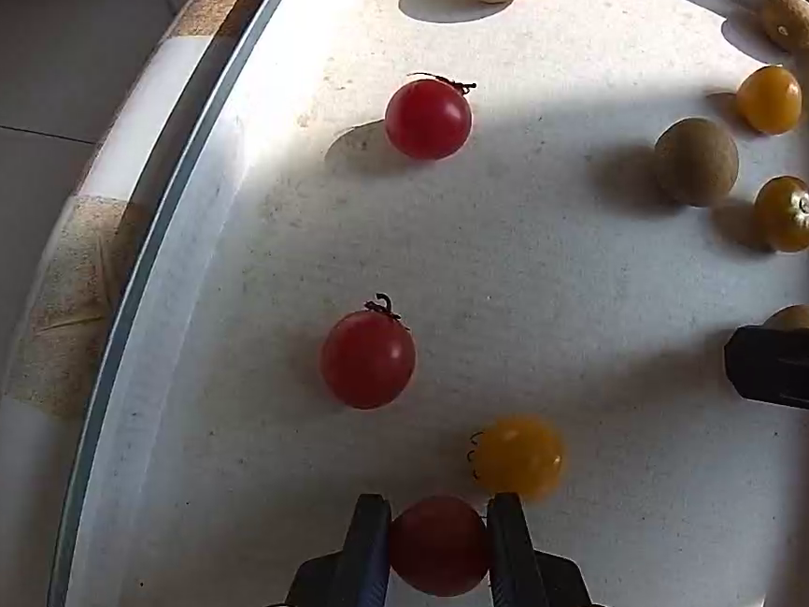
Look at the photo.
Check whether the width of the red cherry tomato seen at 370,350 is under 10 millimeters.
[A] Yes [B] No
B
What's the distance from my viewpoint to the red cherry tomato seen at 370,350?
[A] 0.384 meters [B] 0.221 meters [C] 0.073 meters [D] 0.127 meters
D
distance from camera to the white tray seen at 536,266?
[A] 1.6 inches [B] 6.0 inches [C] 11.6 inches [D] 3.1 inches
B
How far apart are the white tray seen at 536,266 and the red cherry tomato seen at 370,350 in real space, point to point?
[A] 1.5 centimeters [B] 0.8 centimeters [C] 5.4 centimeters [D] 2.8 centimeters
C
